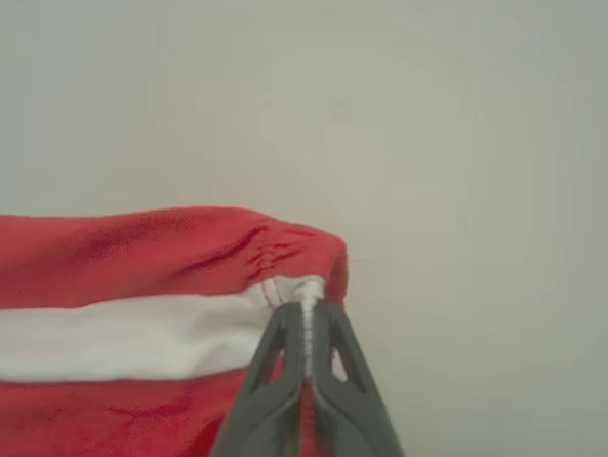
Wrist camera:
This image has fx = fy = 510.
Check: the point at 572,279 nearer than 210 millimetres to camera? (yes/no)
No
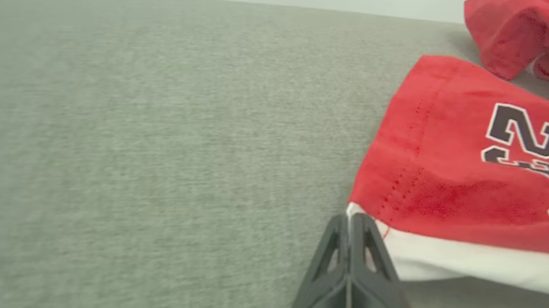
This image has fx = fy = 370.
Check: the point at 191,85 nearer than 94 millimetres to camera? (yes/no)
No
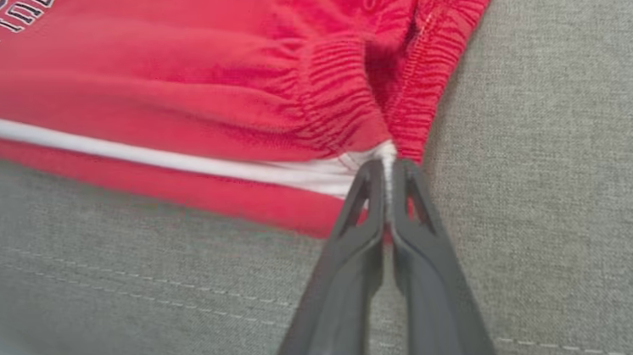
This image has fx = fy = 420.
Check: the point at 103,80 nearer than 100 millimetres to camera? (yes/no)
No
